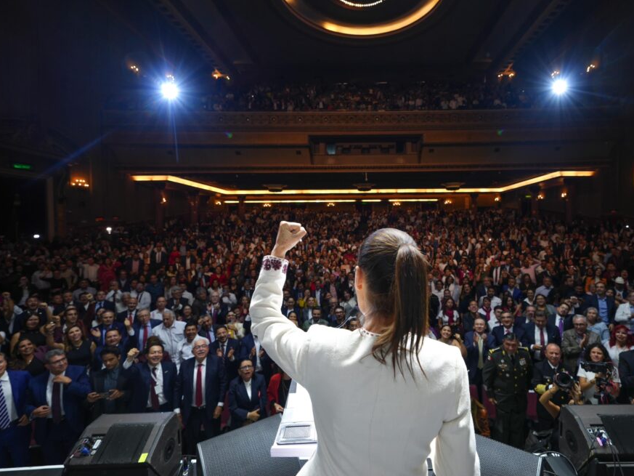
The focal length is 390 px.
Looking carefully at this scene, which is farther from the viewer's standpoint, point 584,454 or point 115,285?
point 115,285

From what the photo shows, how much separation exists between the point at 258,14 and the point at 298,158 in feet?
20.5

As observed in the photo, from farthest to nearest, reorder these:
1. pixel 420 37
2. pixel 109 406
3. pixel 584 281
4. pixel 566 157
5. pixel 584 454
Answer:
1. pixel 420 37
2. pixel 566 157
3. pixel 584 281
4. pixel 109 406
5. pixel 584 454

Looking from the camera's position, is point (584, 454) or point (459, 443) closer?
point (459, 443)

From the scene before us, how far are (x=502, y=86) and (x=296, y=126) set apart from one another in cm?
948

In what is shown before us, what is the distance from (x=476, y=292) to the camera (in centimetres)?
727

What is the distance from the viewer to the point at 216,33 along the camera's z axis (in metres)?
18.0

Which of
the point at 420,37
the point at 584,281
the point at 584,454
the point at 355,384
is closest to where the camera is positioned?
the point at 355,384

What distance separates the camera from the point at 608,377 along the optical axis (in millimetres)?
2932

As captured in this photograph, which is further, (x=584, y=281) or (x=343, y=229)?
(x=343, y=229)

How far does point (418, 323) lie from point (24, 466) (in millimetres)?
4382

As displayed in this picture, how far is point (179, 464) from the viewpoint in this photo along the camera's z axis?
2686mm

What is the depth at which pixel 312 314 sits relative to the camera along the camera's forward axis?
6229 millimetres

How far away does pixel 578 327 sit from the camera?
459 cm

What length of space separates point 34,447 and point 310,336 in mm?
4695

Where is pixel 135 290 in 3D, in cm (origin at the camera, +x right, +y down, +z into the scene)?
(-341, 100, 802)

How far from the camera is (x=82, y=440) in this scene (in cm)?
257

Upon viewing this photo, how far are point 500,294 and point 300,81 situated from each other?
56.4ft

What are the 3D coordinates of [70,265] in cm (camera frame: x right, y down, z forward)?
(-542, 61, 952)

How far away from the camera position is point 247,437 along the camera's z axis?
2315 millimetres

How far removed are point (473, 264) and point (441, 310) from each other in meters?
3.38

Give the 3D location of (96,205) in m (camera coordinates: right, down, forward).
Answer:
(-7.95, -1.20, 15.50)

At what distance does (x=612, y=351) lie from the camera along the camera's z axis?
419 cm
